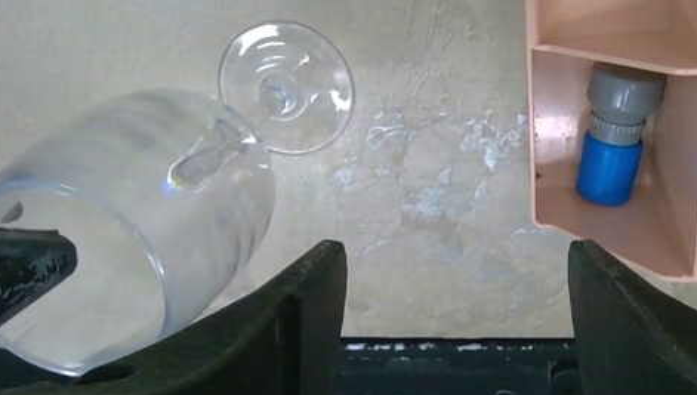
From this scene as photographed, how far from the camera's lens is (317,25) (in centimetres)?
31.6

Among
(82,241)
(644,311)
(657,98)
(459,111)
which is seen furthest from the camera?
(459,111)

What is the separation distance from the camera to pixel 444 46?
1.000ft

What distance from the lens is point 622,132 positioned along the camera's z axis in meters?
0.270

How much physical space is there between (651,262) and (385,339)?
0.601 feet

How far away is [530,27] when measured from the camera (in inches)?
9.89

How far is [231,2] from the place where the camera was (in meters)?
0.322

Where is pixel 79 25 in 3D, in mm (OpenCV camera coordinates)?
(-132, -86, 346)

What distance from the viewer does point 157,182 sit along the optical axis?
17.7cm

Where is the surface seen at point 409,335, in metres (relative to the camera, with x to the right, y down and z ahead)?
(0.037, 0.081, 0.381)

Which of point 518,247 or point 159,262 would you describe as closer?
point 159,262

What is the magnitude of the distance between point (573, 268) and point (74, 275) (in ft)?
0.440

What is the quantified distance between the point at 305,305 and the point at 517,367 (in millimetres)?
291

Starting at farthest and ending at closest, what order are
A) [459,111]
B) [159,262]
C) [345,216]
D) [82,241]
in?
[345,216] → [459,111] → [82,241] → [159,262]

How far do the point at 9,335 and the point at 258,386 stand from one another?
4.93 inches

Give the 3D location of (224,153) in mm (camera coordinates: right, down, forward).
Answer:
(-36, -13, 202)

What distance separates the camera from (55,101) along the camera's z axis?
14.50 inches

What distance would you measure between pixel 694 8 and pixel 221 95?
0.229 meters

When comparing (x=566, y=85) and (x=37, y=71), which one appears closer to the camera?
(x=566, y=85)

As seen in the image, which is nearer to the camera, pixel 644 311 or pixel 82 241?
pixel 644 311

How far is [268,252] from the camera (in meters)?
0.379

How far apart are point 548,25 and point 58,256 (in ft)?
0.637

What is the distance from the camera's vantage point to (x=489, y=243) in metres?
0.343
